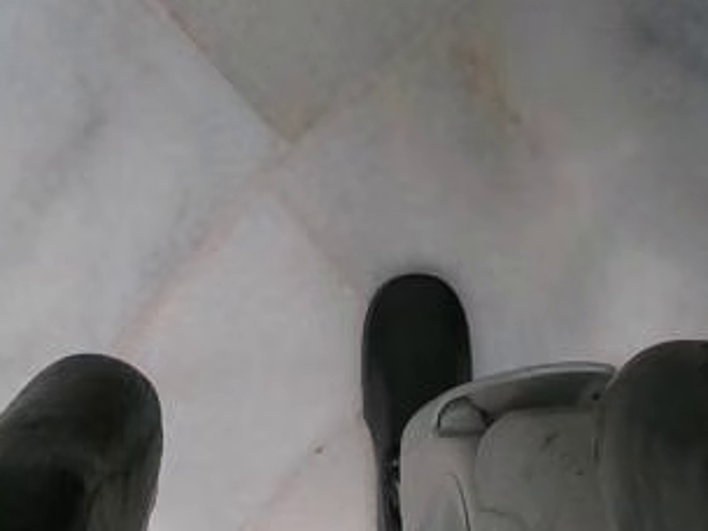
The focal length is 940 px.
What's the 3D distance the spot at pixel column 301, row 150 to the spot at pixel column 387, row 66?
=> About 8 centimeters
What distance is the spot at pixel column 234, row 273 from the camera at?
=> About 61 centimeters
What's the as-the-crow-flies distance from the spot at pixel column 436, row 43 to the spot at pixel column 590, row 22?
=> About 10 centimeters
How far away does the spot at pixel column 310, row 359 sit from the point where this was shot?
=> About 61 centimeters
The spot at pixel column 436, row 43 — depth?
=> About 61 centimeters
